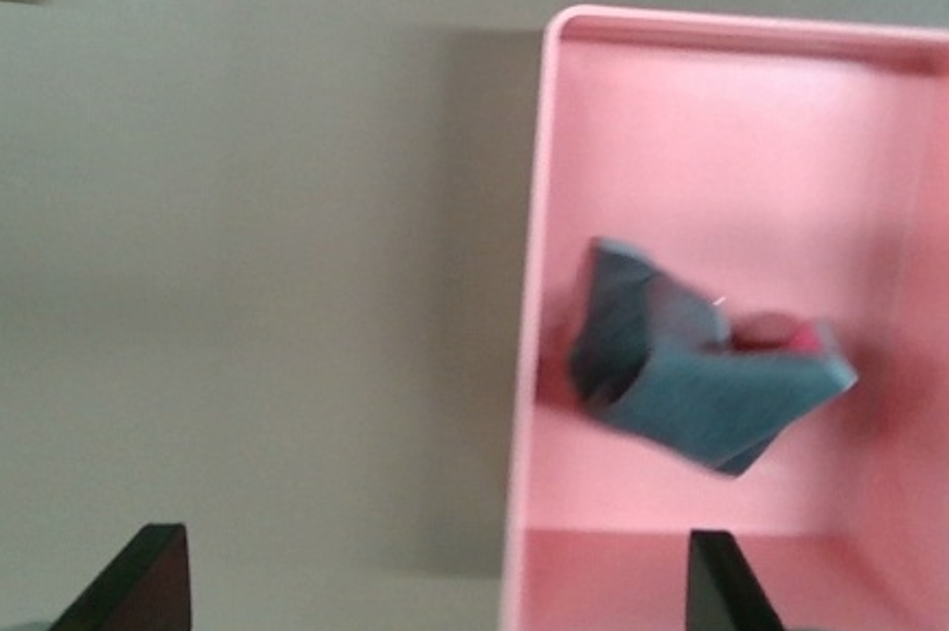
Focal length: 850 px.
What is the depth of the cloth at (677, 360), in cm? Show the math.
True span ≈ 12.1 cm
Endpoints: (583, 322), (806, 413)
Span in the image = √((806 − 583)² + (413 − 322)²) = 241 px
Distance from the camera = focal length × true span ÷ span in the image = 850 × 12.1 ÷ 241 = 42.7 cm
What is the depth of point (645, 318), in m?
0.434
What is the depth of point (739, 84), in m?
0.476
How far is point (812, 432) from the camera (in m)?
0.529
